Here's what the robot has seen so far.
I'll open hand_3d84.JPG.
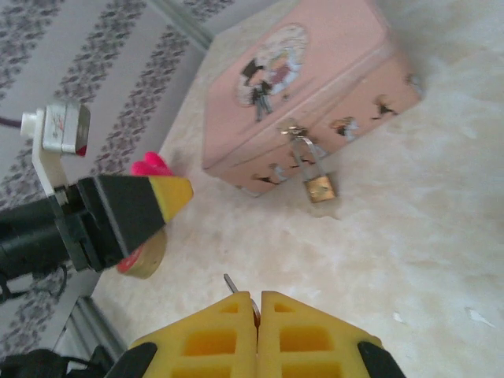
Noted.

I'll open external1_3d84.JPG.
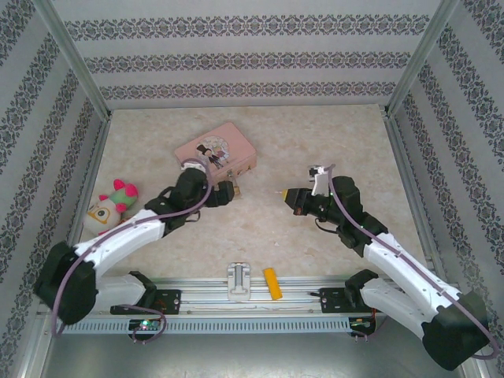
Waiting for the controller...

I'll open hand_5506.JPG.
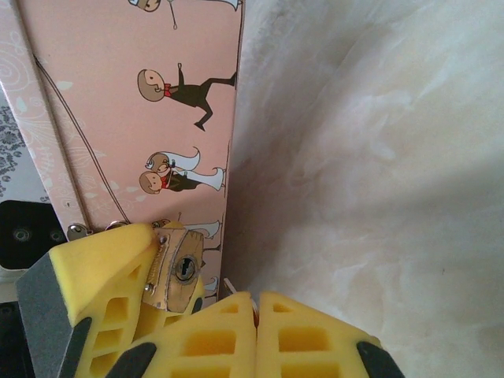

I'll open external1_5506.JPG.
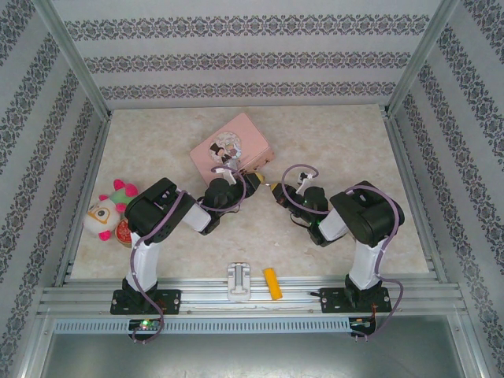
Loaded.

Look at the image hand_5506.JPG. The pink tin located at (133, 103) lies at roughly 12.2 cm from the camera.
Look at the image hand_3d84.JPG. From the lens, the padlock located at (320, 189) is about 32.6 cm away.
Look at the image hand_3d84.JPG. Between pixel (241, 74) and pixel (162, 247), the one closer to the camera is pixel (241, 74).
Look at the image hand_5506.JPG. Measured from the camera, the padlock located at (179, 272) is 11.2 cm away.
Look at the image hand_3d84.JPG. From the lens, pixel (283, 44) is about 37.0 cm away.
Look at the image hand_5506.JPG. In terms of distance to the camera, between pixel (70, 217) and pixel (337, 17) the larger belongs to pixel (337, 17).
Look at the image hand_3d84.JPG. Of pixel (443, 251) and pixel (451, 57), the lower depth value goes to pixel (443, 251).
